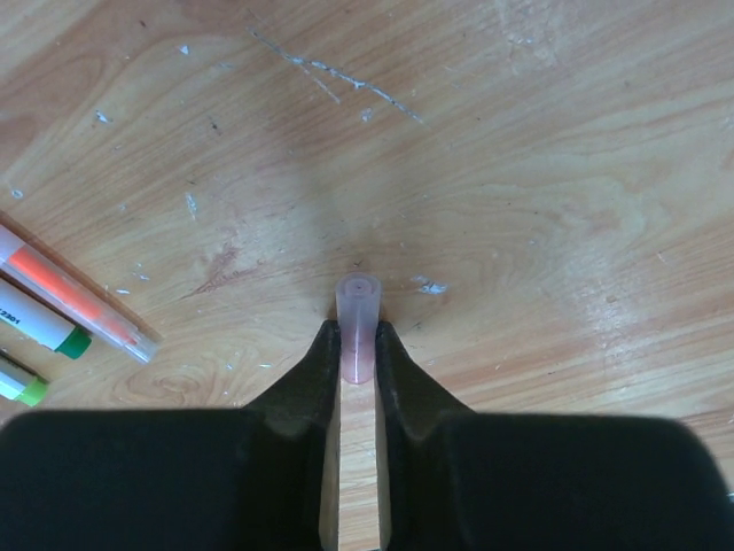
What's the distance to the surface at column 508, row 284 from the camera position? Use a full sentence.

The camera sees the surface at column 508, row 284 at a depth of 13.6 cm.

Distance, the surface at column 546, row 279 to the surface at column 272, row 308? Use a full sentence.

As the crow flies, the surface at column 546, row 279 to the surface at column 272, row 308 is 8.7 cm.

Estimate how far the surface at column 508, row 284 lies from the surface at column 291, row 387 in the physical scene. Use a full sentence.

distance from the surface at column 291, row 387 to the surface at column 508, row 284 is roughly 7.7 cm

